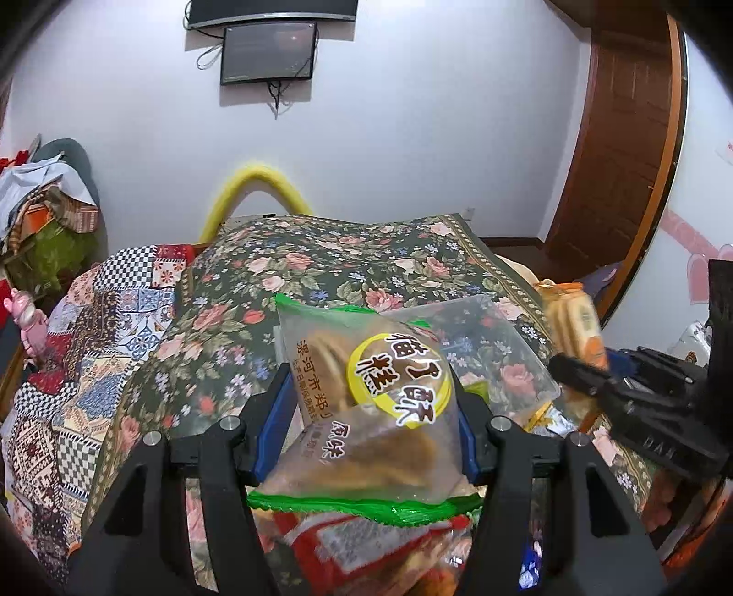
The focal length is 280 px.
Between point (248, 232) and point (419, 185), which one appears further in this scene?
point (419, 185)

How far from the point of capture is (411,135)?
1.286 m

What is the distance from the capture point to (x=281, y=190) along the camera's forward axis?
1267 mm

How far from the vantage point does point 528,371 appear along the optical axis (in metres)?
0.293

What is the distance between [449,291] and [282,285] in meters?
0.267

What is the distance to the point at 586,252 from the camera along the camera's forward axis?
1.590 m

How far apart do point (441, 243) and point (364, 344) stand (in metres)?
0.543

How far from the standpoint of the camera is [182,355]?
0.972 feet

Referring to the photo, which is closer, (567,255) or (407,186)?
(407,186)

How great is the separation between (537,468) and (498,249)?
7.003 feet

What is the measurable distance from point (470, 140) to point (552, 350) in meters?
1.468

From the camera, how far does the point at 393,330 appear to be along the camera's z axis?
100 mm

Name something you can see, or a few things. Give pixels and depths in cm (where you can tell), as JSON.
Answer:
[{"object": "wooden door", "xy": [627, 136]}, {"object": "patchwork quilt", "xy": [92, 330]}, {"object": "clear green-edged pastry packet", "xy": [366, 403]}, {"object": "floral bedspread", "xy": [320, 265], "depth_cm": 46.0}]

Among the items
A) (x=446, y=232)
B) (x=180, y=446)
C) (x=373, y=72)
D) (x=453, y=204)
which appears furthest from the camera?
(x=453, y=204)

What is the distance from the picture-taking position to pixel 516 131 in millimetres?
1404

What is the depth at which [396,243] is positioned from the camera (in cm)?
60.8

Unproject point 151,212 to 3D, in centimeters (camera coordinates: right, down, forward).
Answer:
(-109.2, -42.3, 106.7)

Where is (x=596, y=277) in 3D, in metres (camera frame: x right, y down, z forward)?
(1.437, -0.117, 1.328)
